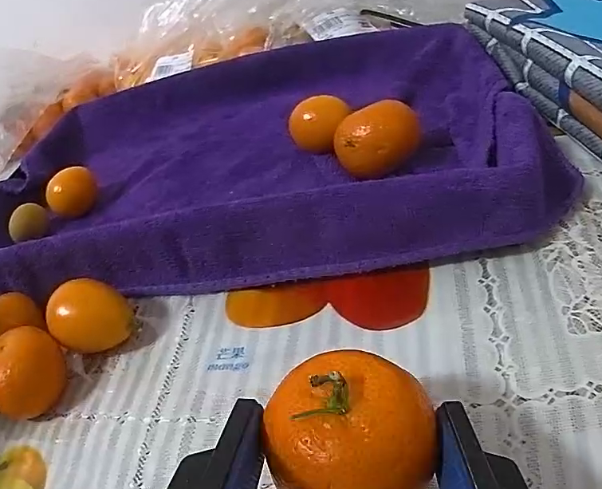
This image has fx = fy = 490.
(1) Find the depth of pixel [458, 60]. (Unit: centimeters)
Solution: Approximately 28.3 cm.
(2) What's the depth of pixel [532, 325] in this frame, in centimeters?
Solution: Roughly 15.1 cm.
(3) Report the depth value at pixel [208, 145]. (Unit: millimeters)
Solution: I'd estimate 314 mm.
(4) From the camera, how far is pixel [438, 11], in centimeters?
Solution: Looks like 35.2 cm.
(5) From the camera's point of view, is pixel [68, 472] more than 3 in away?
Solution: Yep
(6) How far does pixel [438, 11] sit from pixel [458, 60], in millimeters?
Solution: Just about 99 mm.
